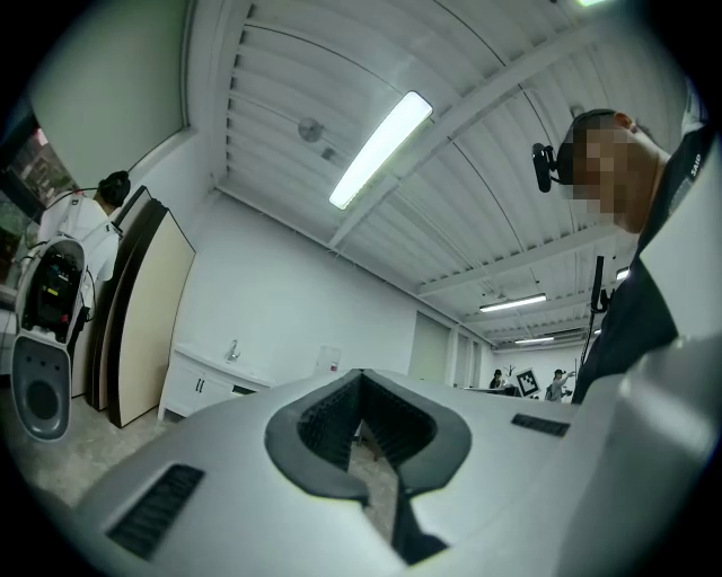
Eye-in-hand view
Compared with the point at (298, 301), the point at (425, 335) is farther from the lens by 140cm.
The camera sees the point at (275, 333) at a depth of 203cm.
In camera coordinates, the point at (465, 151) has a depth of 112cm.
Checking the point at (461, 269) against the point at (421, 289), the one with less depth is the point at (461, 269).
The distance separating the point at (275, 333) and the point at (465, 151) is roughly 283cm.
Along the camera's viewing axis, the point at (478, 374) is 414cm out.
The distance of the point at (425, 335) from the point at (478, 374) is about 253cm.
The point at (298, 301) and the point at (421, 289) sit about 233cm from each other.
